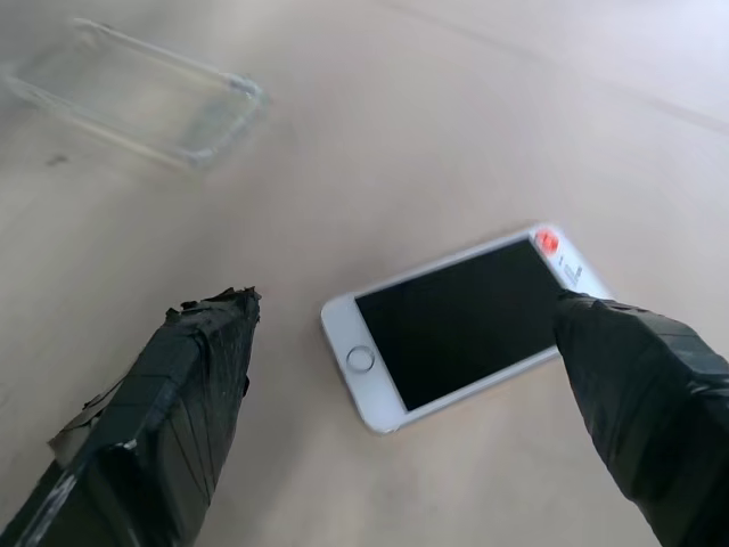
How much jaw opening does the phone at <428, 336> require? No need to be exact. It's about 57 mm across.
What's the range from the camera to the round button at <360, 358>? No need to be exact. Its depth is about 172 mm.
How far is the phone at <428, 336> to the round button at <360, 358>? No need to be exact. Estimated: 28 mm.
